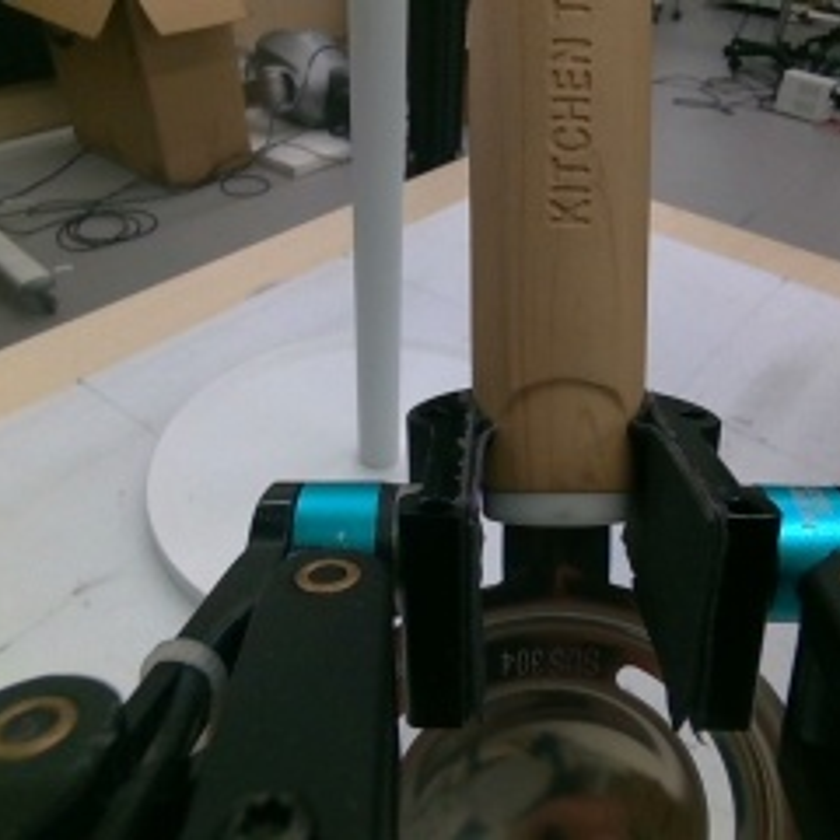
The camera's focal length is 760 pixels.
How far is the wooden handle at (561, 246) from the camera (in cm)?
8.4
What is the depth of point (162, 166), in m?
2.073
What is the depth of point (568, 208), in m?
0.082
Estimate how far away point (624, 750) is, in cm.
8.6
